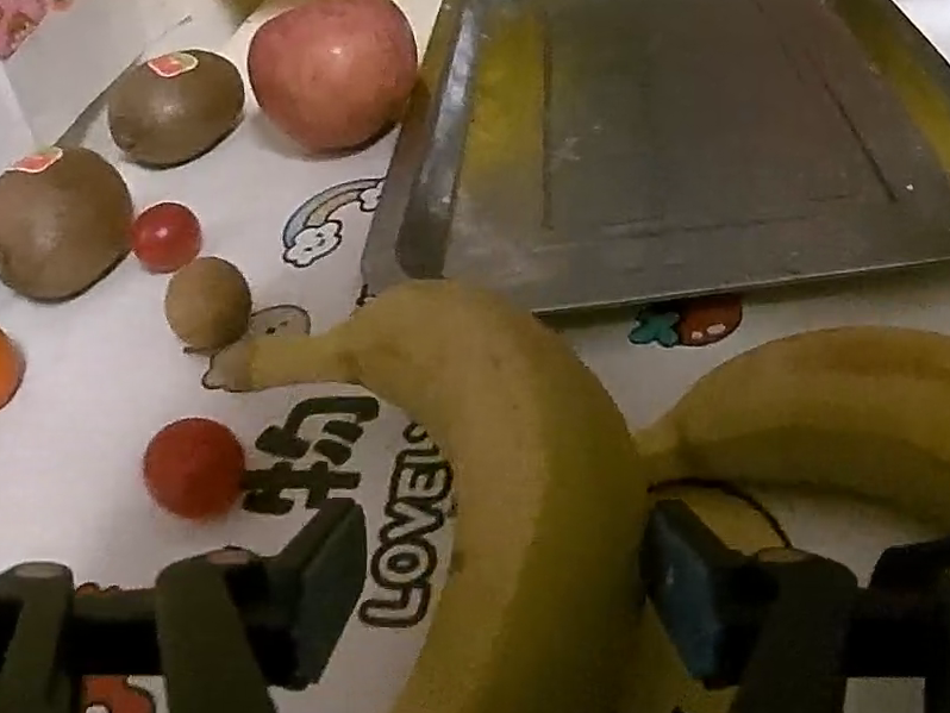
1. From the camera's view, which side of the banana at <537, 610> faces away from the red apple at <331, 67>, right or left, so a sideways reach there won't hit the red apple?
Right.
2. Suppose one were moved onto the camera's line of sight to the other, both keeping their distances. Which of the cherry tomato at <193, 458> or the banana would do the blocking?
The banana.
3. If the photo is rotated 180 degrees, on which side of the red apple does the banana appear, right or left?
Left.
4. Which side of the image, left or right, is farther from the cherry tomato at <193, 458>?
Right.
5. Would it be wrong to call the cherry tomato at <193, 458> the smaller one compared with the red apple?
No.
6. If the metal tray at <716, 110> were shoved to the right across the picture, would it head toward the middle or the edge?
The edge.
